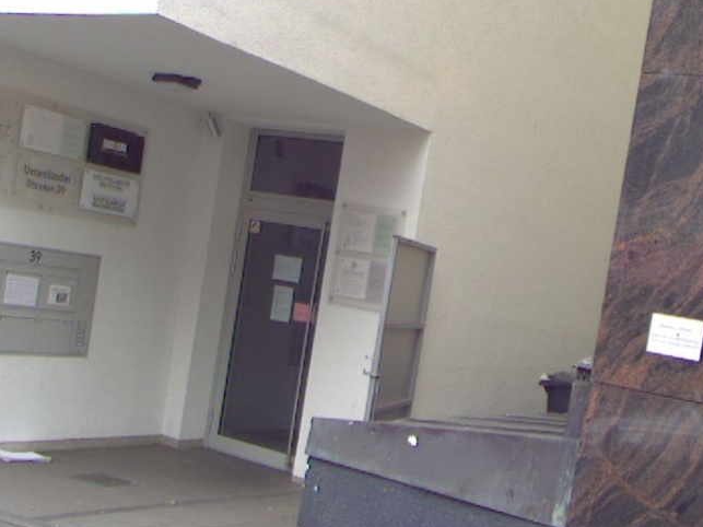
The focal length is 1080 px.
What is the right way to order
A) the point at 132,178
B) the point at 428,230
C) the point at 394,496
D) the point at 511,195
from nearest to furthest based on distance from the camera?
the point at 394,496
the point at 428,230
the point at 132,178
the point at 511,195

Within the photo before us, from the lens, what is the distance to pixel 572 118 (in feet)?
35.0

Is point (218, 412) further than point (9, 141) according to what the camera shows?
Yes

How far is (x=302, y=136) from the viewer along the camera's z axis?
9602 millimetres

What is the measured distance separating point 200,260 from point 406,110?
259 centimetres

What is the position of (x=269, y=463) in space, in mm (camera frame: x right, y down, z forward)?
(-718, 1699, 9466)

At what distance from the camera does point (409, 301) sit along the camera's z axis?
26.6 ft

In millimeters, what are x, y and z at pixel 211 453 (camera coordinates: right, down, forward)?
(-1257, 1657, 9724)

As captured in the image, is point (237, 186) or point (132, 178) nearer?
point (132, 178)

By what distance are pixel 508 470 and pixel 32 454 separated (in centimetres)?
507

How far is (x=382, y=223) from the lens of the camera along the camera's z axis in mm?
8640

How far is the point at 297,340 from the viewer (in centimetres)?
1128

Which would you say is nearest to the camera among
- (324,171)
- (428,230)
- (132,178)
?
(428,230)

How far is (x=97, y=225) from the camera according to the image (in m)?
8.87

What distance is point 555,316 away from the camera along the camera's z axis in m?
11.0

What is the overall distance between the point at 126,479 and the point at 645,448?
495 centimetres

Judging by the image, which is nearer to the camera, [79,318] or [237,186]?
[79,318]

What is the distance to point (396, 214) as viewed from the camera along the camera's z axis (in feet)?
28.3

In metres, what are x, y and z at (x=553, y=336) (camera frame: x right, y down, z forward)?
(2.08, 0.73, 11.00)

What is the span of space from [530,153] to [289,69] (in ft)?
12.1

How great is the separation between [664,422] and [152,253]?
20.0ft

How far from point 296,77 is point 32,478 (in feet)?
10.8

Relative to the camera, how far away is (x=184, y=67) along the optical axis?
294 inches
